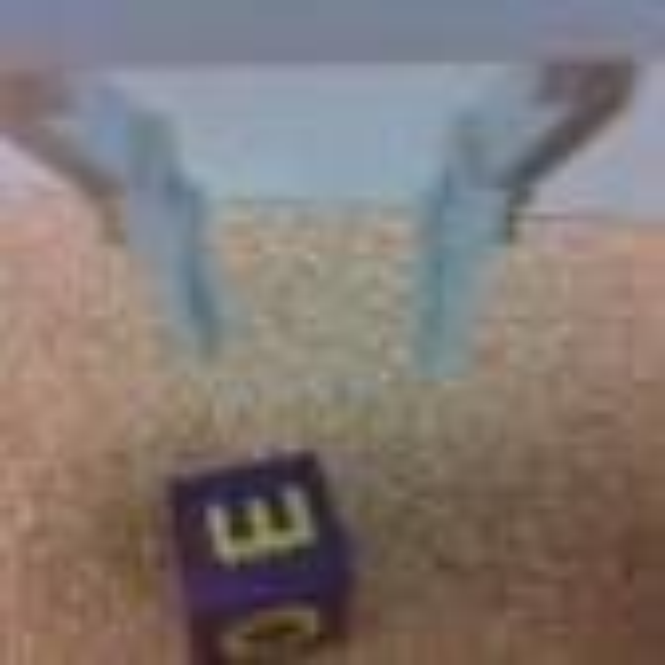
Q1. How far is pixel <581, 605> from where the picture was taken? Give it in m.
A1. 0.213 meters

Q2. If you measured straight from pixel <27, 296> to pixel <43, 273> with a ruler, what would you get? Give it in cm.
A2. 1.2 centimeters

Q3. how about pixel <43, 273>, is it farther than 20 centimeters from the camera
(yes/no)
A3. yes

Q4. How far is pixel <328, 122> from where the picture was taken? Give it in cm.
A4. 31.4 centimeters

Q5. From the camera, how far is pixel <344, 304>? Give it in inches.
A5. 11.2 inches

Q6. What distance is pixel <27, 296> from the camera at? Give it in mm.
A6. 274 millimeters

